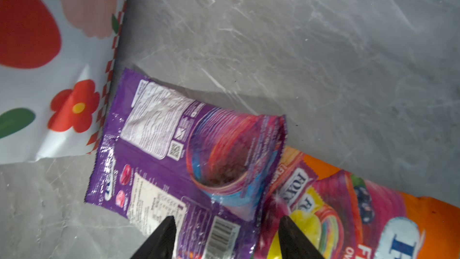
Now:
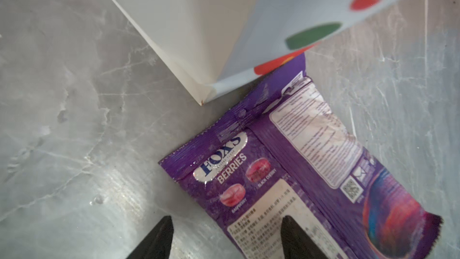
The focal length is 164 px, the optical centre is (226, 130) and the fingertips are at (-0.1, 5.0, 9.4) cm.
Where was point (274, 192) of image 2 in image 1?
[134, 184]
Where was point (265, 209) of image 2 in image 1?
[133, 199]
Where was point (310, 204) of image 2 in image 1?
[152, 179]
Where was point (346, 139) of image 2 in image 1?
[167, 112]
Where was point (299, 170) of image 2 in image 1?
[143, 159]
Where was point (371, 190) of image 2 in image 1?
[191, 140]
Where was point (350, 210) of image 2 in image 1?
[177, 168]
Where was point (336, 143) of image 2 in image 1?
[159, 122]
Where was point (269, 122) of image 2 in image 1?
[120, 139]
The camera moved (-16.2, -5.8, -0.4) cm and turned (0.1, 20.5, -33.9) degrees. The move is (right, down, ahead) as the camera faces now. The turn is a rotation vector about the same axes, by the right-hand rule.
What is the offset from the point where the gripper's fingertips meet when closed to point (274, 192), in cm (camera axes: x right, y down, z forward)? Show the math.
In image 1: (134, 184)
Lens distortion: small
Without the rotation = (134, 184) rotated by (-0.1, -20.5, 33.9) degrees = (11, 100)
Parallax in x = 11 - 274 = -263 px
Pixels from centre = 11 - 226 = -215 px
Depth = (focal length × move right - pixels from centre × move ahead) / parallax = (164 × (-16.2) - (-215) × (-0.4)) / (-263) = (-2656.8 - 86) / (-263) = -2742.8 / (-263) = 10.4 cm
Right of the camera ≈ 3.1 cm
Down from the camera ≈ 3.7 cm
Offset = (right, down, depth) - fingertips = (3.1, 3.7, 10.4) - (-0.1, 5.0, 9.4) = (3.2, -1.3, 1.0) cm
Between the fingers? no
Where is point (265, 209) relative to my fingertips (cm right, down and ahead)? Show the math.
In image 1: (133, 199)
Lens distortion: small
Without the rotation = (133, 199) rotated by (-0.1, -20.5, 33.9) degrees = (-5, 116)
Parallax in x = -5 - 265 = -270 px
Pixels from centre = -5 - 226 = -231 px
Depth = (focal length × move right - pixels from centre × move ahead) / parallax = (164 × (-16.2) - (-231) × (-0.4)) / (-270) = (-2656.8 - 92.4) / (-270) = -2749.2 / (-270) = 10.2 cm
Right of the camera ≈ 2.4 cm
Down from the camera ≈ 4.6 cm
Offset = (right, down, depth) - fingertips = (2.4, 4.6, 10.2) - (-0.1, 5.0, 9.4) = (2.5, -0.4, 0.8) cm
Between the fingers? maybe
